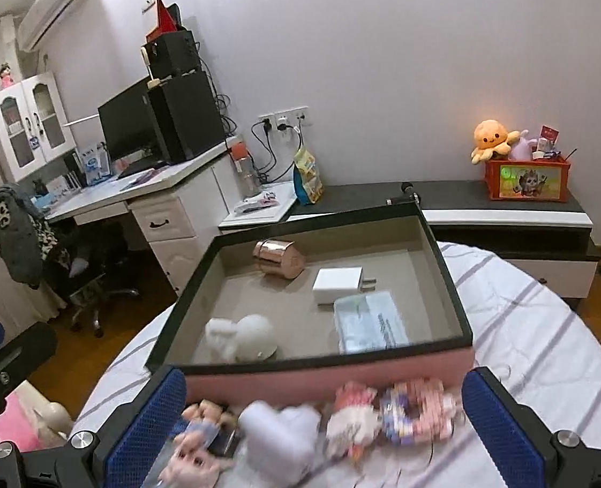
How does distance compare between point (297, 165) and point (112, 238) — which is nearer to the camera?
point (297, 165)

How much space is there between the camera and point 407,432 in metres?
0.19

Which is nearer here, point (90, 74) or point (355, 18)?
point (355, 18)

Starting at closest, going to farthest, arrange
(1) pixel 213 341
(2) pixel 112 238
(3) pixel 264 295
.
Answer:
(1) pixel 213 341, (3) pixel 264 295, (2) pixel 112 238

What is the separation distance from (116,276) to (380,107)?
1.89m

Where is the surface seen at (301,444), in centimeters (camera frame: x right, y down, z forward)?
(-0.1, 13.2, 18.9)

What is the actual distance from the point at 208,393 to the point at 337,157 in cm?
131.8

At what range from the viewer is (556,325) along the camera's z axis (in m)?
0.24

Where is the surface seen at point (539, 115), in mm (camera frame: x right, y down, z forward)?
(941, -549, 1004)

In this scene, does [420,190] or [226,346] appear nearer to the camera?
[226,346]

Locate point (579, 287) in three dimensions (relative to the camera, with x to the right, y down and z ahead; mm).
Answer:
(1055, 135, 914)

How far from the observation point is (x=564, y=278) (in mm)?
926

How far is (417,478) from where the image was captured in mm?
174

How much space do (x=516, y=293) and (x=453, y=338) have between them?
0.14 m

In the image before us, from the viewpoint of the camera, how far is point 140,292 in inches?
76.87

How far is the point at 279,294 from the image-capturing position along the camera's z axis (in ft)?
1.29

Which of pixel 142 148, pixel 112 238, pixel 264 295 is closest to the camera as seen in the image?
pixel 264 295

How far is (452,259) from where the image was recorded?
1.199 ft

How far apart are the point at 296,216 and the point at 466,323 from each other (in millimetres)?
1144

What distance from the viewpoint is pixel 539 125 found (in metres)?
1.02

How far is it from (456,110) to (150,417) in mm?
1388

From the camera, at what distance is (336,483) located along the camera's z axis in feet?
0.62

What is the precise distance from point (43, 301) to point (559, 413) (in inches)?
110.92
